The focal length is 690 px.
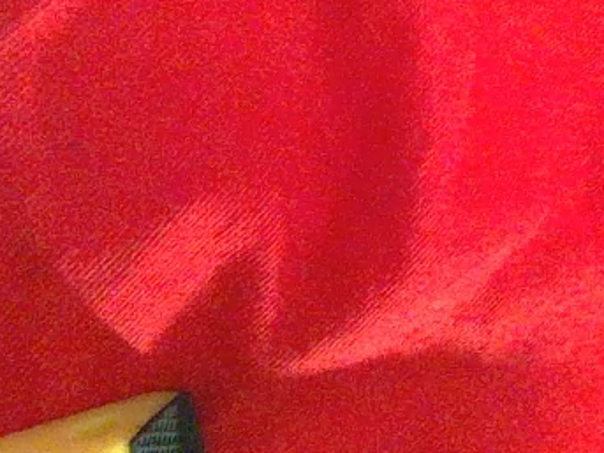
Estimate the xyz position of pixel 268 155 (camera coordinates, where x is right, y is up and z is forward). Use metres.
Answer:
(-0.004, 0.009, 0.087)

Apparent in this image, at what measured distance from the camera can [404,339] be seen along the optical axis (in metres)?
0.093

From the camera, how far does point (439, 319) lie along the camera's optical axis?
0.092m

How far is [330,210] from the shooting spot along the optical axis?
89 millimetres

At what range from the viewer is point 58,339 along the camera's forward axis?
8.9 cm

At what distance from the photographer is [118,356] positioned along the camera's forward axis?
91mm

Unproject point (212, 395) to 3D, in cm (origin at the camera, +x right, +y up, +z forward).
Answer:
(-1.2, -2.2, 9.6)

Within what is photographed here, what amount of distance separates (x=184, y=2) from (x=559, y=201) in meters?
0.055

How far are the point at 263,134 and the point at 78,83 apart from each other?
2.2 centimetres

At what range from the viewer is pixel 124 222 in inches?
3.35

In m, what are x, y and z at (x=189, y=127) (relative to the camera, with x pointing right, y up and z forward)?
(-0.013, 0.012, 0.086)

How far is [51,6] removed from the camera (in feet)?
0.263

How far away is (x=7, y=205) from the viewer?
84mm

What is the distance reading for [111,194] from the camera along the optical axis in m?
0.085

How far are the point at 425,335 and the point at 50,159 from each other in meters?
0.052

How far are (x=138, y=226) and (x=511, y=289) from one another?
1.91 inches

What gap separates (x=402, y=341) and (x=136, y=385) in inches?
1.36

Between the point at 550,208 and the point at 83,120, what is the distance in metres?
0.060
